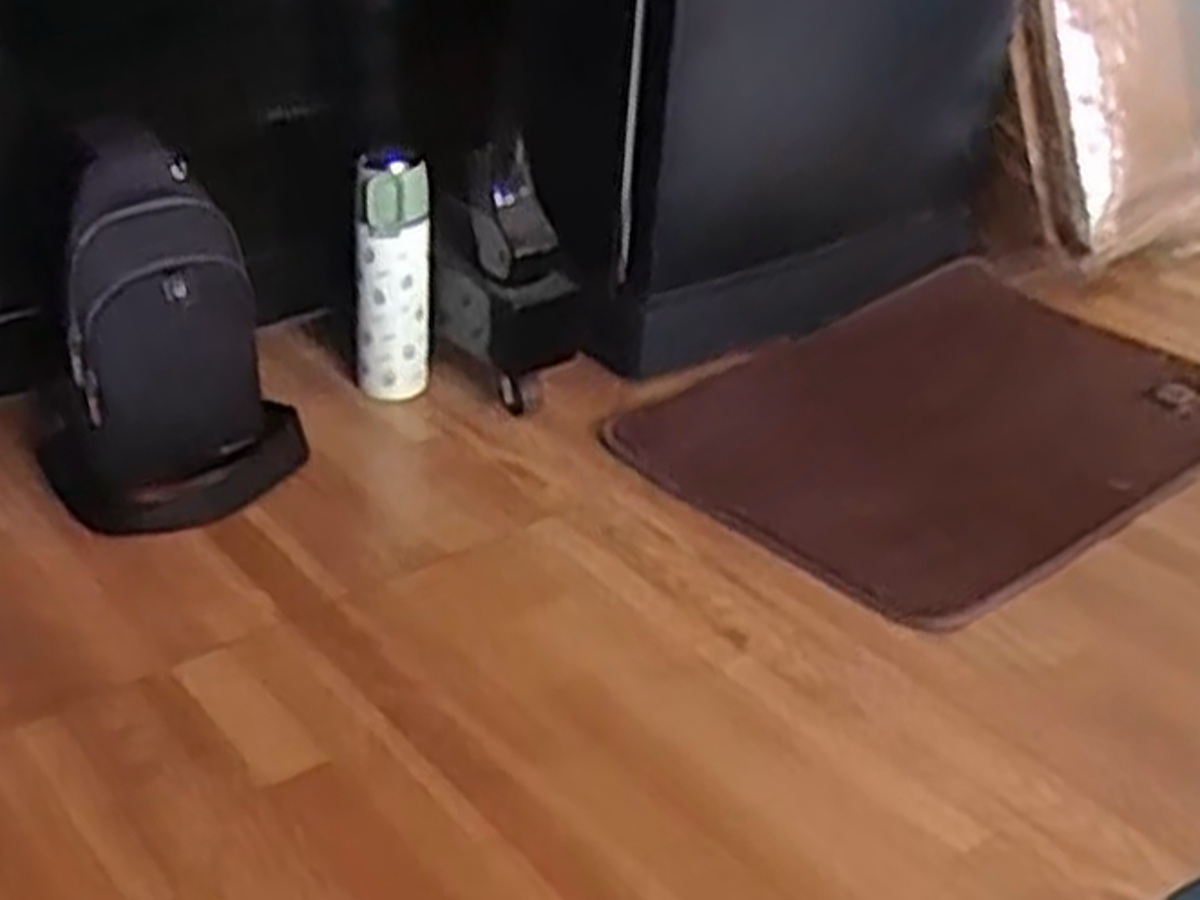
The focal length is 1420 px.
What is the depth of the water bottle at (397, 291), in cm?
128.7
